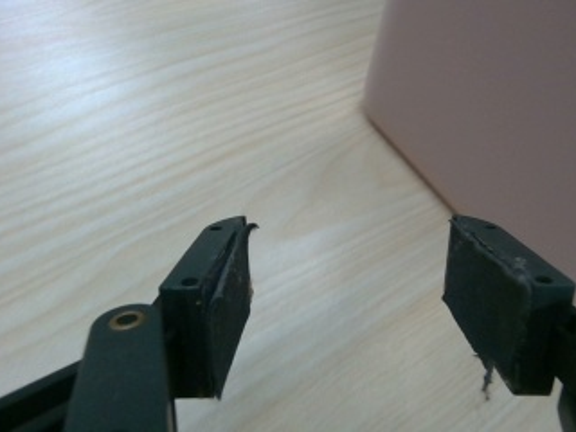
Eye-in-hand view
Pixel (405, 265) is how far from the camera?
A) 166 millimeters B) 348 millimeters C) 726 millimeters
A
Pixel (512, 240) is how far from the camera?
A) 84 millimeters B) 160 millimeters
A
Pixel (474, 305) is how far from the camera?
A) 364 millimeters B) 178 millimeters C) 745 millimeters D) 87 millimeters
D
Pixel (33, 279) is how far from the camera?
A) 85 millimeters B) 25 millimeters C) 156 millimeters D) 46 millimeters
C
